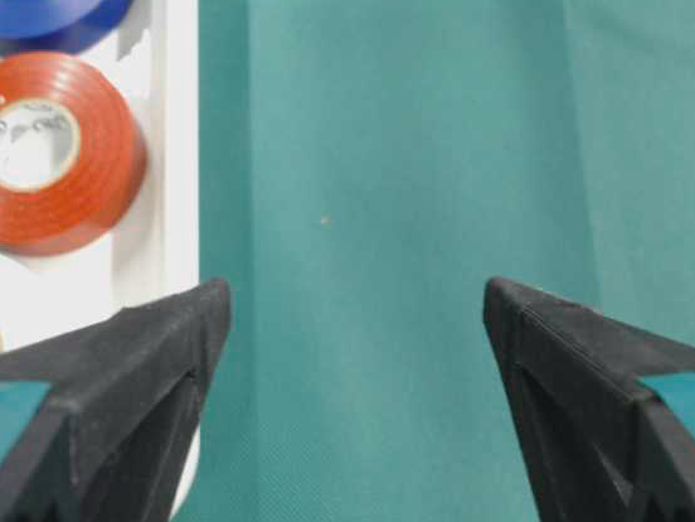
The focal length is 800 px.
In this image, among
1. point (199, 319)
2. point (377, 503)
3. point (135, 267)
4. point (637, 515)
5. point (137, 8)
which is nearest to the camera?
point (637, 515)

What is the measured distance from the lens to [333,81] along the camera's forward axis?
0.311 m

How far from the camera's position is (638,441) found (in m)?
0.093

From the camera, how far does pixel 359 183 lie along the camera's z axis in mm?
297

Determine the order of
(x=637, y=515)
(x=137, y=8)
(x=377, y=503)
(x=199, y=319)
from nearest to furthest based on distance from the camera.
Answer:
(x=637, y=515) < (x=199, y=319) < (x=377, y=503) < (x=137, y=8)

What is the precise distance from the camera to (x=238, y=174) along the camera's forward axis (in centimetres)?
30.0

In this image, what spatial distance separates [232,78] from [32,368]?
22.4cm

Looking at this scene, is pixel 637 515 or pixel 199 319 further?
pixel 199 319

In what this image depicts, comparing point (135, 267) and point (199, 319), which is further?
point (135, 267)

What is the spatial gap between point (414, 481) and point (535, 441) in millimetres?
137

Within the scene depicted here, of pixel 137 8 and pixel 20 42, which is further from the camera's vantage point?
pixel 137 8

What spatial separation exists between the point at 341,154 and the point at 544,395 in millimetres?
179

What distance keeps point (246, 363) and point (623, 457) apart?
0.194 meters

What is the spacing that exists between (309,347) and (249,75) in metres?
0.111

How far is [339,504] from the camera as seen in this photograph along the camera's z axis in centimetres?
26.3

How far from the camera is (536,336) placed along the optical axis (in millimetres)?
129

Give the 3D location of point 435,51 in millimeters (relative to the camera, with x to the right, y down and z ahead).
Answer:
(34, -81, 313)

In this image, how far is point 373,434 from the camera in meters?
0.270

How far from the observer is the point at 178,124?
0.262 metres

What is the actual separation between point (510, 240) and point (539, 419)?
157mm

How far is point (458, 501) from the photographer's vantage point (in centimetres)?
26.2

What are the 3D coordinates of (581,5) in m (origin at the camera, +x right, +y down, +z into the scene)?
(0.091, -0.100, 0.316)

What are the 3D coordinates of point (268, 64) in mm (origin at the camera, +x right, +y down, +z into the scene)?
(-31, -77, 314)
